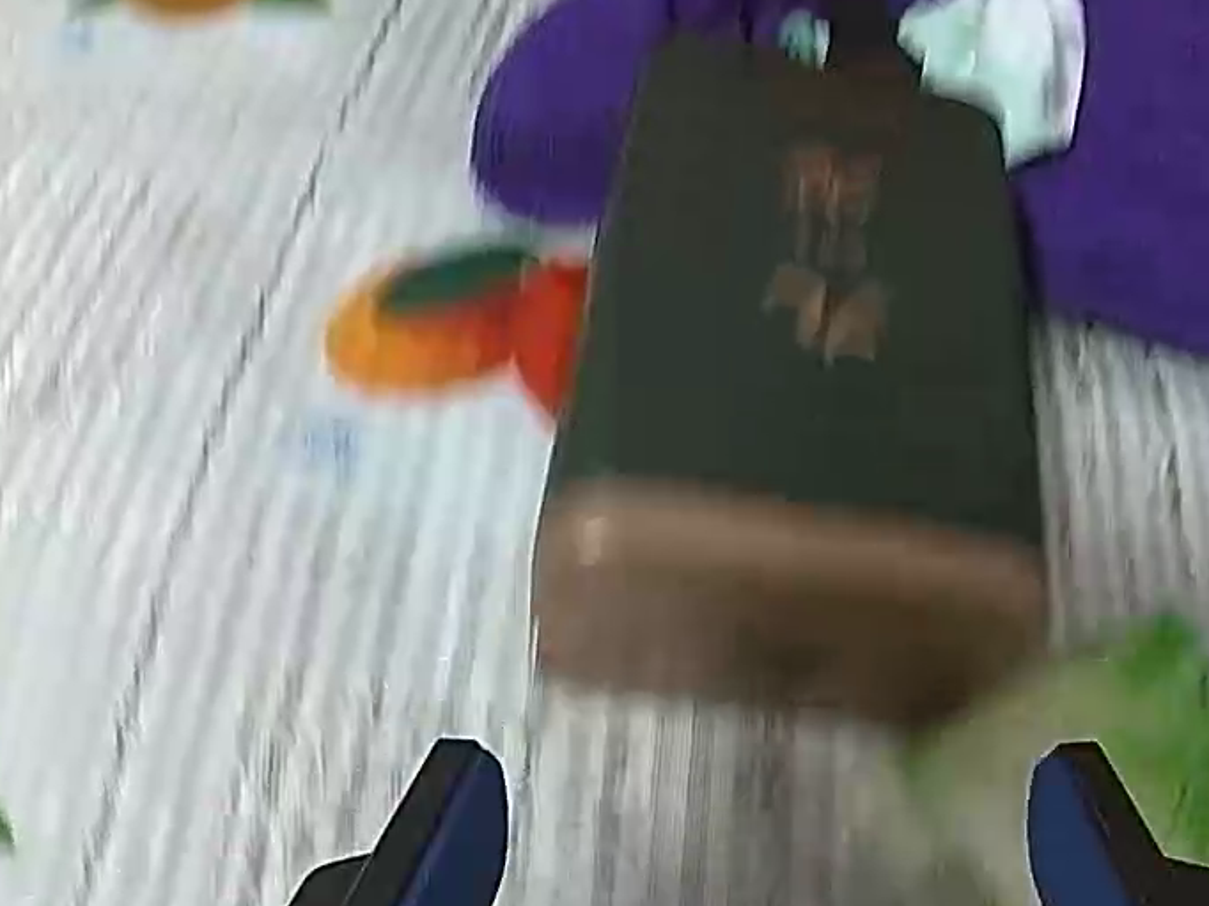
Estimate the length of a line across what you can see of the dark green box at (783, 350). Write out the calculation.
Real size ≈ 7.5 cm
Opposite edges: (582, 323), (1033, 385)
Size in pixels = √((1033 − 582)² + (385 − 323)²) = 455 px
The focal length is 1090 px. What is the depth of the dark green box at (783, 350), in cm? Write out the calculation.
Depth = focal length × real size / size in pixels = 1090 × 7.5 / 455 = 18.0 cm
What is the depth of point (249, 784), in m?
0.178
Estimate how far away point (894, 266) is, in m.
0.186
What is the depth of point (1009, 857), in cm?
17.4
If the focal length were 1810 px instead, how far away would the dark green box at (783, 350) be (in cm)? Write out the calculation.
Depth = focal length × real size / size in pixels = 1810 × 7.5 / 455 = 29.8 cm
